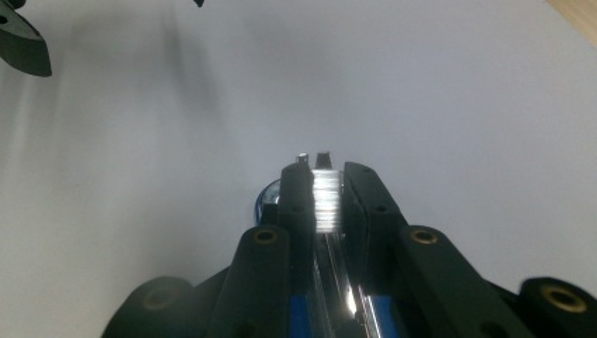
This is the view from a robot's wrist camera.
estimated 3D distance, the point at column 221, row 285 to the point at column 202, row 238: 3.6 inches
the point at column 416, row 196 → the point at column 579, row 214 length: 3.3 inches
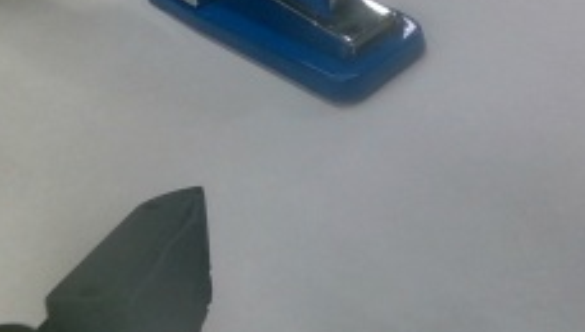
estimated 3D distance, the point at column 172, row 65 to the point at column 384, row 172: 4.1 inches
the point at column 573, row 162 → the point at column 251, row 246 length: 4.1 inches
